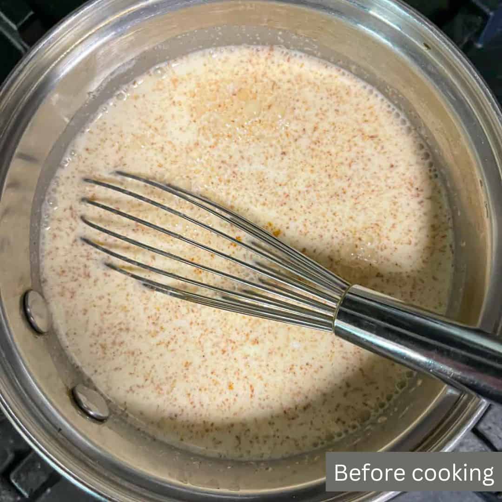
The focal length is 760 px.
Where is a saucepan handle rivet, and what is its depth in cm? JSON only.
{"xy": [36, 311], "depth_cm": 27.7}
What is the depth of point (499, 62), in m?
0.285
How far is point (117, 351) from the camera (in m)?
0.283
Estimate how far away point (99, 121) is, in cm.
29.3
